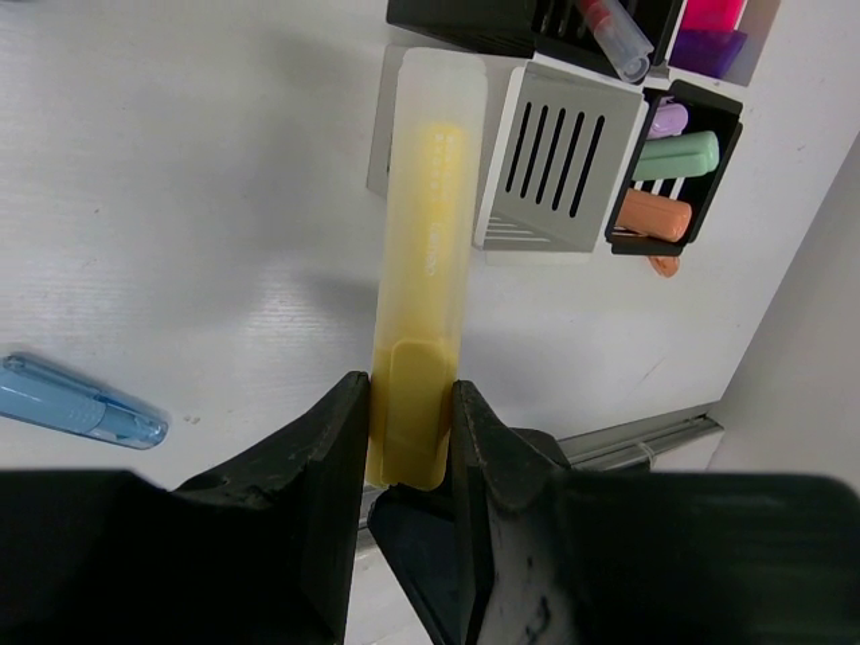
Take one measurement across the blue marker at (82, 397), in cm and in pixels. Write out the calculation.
True size ≈ 2.8 cm
Endpoints: (73, 433), (88, 377)
Size in the image = sqrt((88 - 73)^2 + (433 - 377)^2) = 58 px
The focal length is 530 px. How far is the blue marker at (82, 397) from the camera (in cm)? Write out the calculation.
Depth = focal length * true size / size in the image = 530 * 2.8 / 58 = 25.6 cm
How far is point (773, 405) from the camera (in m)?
0.748
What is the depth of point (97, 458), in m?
0.280
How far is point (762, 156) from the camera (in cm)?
51.5
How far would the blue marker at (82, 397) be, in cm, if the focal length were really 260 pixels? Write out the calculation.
Depth = focal length * true size / size in the image = 260 * 2.8 / 58 = 12.6 cm
